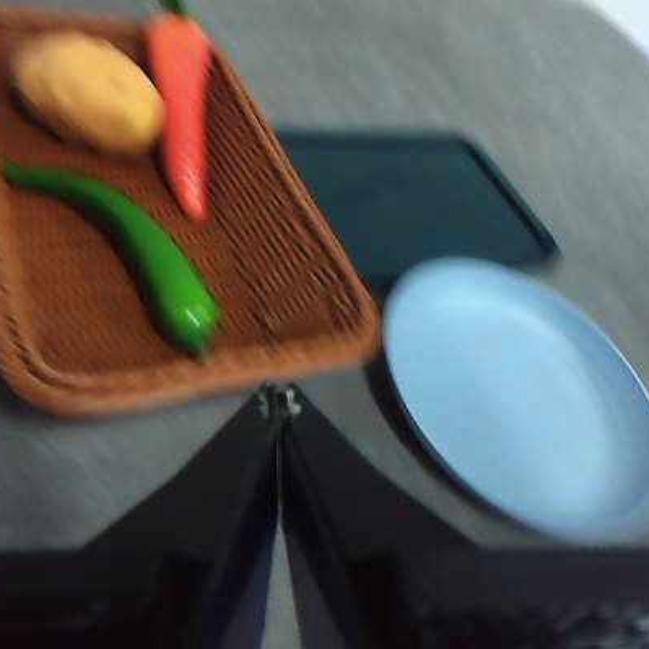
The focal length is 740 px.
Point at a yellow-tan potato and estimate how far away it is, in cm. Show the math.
Pixel: (90, 90)
Endpoints: (10, 65), (162, 113)
Apparent size = sqrt((162 - 10)**2 + (113 - 65)**2) = 159 px
Real size ~ 9.5 cm
Distance from the camera = focal length * real size / apparent size = 740 * 9.5 / 159 = 44.2 cm
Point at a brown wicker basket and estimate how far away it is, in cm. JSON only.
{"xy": [57, 340], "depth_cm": 37.3}
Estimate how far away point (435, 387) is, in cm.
46.3
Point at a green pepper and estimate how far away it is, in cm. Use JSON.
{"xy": [129, 243], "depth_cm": 40.8}
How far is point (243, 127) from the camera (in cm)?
48.1
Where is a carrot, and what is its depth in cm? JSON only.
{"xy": [181, 96], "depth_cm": 47.4}
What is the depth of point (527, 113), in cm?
79.2
